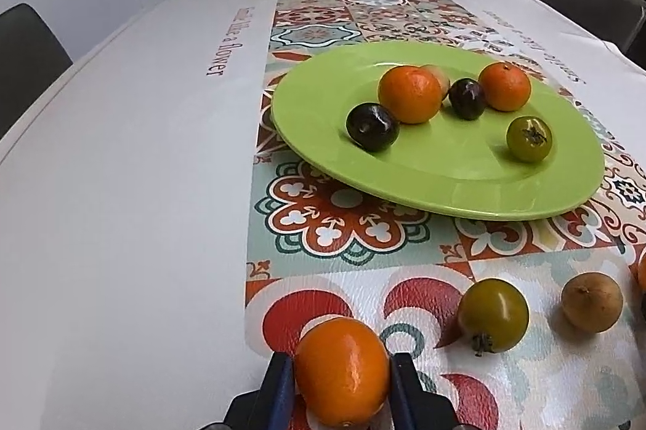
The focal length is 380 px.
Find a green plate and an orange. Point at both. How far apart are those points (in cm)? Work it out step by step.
Green plate: at (444, 194), depth ≈ 16.7 cm
Orange: at (342, 379), depth ≈ 10.7 cm
Offset across the image ≈ 8.1 cm
Depth offset = 16.7 − 10.7 = 6.0 cm
Straight-line distance = √(offset across the image² + depth offset²) = √(8.1² + 6.0²) = 10.1 cm
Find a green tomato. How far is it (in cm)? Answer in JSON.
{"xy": [493, 315], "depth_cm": 12.5}
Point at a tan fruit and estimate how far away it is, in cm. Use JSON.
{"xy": [592, 303], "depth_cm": 12.9}
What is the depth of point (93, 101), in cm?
28.9
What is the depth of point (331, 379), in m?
0.107
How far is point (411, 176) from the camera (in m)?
0.180
